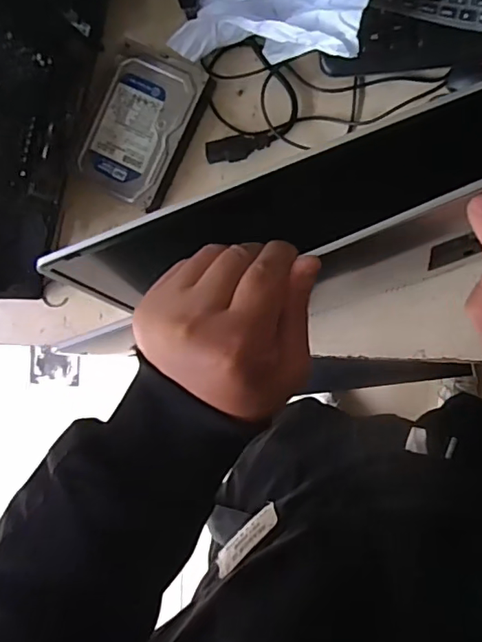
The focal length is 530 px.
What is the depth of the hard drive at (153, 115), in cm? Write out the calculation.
Edge pixels: (175, 54), (112, 195)
Actual size ≈ 15.0 cm
Apparent size = √((175 − 112)² + (195 − 54)²) = 154 px
Distance from the camera = focal length × actual size ÷ apparent size = 530 × 15.0 ÷ 154 = 51.6 cm
